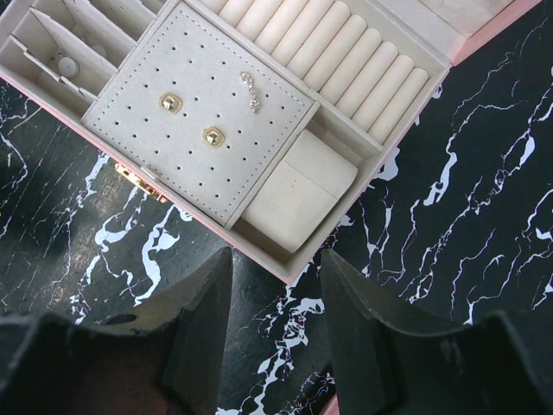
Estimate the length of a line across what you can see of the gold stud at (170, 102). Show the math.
Actual size ≈ 1.3 cm
Opposite edges: (161, 97), (180, 108)
Apparent size = √((180 − 161)² + (108 − 97)²) = 22 px
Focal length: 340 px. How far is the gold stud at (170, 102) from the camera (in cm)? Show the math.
Depth = focal length × actual size / apparent size = 340 × 1.3 / 22 = 20.1 cm
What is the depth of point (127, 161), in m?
0.20
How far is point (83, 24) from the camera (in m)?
0.22
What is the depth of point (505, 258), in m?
0.30
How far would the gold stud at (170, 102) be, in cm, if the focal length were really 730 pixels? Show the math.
Depth = focal length × actual size / apparent size = 730 × 1.3 / 22 = 43.1 cm
